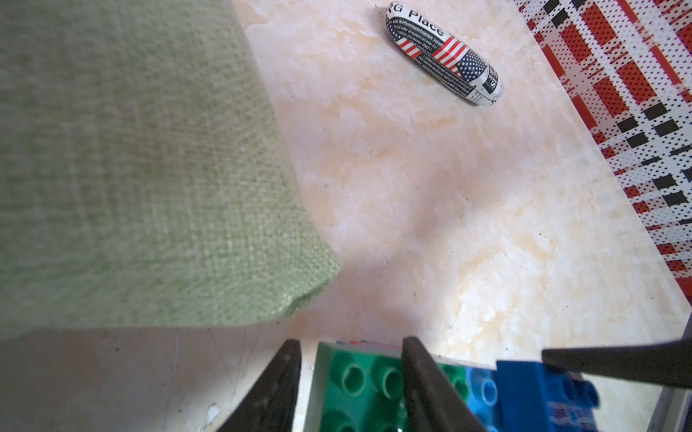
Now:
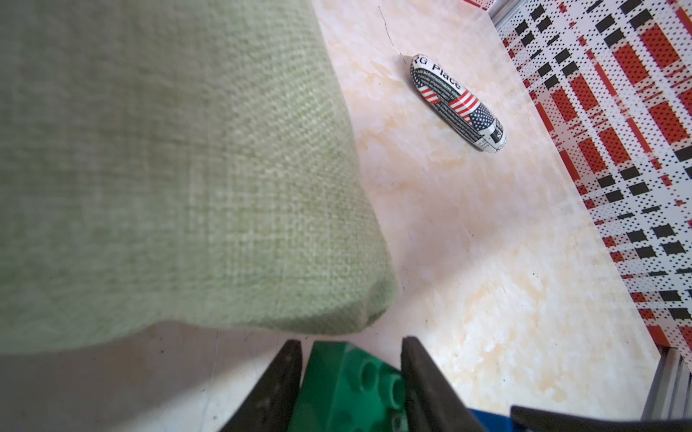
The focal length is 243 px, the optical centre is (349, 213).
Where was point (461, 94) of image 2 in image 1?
[444, 41]
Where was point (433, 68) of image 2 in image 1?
[409, 15]
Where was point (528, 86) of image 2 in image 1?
[533, 28]
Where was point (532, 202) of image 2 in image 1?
[538, 156]
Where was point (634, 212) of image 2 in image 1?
[661, 155]
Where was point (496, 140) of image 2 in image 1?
[490, 90]
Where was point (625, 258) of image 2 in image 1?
[651, 208]
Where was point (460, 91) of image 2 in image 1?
[443, 38]
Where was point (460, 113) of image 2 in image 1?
[446, 64]
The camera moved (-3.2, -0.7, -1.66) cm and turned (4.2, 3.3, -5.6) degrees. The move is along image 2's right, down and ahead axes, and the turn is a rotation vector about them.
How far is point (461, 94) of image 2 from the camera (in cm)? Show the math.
Match in image 1: (444, 41)
Lens distortion: small, but non-square pixels can throw off triangulation
Depth by eye ≈ 28.5 cm
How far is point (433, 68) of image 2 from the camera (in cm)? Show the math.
Match in image 1: (409, 15)
Lens distortion: small, but non-square pixels can throw off triangulation
Depth by eye ≈ 27.8 cm
